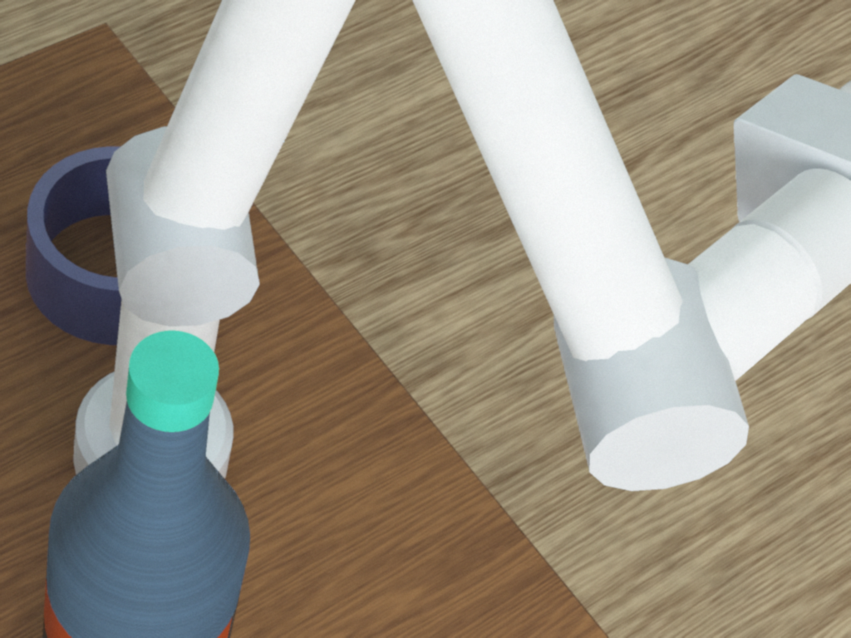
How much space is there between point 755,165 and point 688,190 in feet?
4.826

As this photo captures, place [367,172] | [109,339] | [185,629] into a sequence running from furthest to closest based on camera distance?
1. [367,172]
2. [109,339]
3. [185,629]

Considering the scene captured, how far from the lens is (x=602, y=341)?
2.329ft

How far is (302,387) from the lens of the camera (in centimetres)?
105.3

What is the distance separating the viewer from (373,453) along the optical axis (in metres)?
1.037

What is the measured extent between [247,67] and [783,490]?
1.400 meters

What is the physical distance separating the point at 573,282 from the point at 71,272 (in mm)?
379

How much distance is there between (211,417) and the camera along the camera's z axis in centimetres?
99.1

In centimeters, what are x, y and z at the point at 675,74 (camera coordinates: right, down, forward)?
(28.9, -28.3, 237.0)

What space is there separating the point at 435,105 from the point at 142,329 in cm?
141.6

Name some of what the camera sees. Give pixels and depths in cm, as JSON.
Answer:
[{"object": "bottle", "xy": [151, 514], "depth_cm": 73.1}]

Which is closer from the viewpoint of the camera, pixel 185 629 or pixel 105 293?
pixel 185 629

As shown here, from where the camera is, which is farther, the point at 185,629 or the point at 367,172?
the point at 367,172

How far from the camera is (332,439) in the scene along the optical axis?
3.405 ft

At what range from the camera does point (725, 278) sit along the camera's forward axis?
73.7 centimetres

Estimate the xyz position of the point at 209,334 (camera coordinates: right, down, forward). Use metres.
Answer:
(-0.095, 0.007, 0.900)

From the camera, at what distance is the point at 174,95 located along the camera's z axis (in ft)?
7.274

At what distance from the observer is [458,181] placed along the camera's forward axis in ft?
7.280
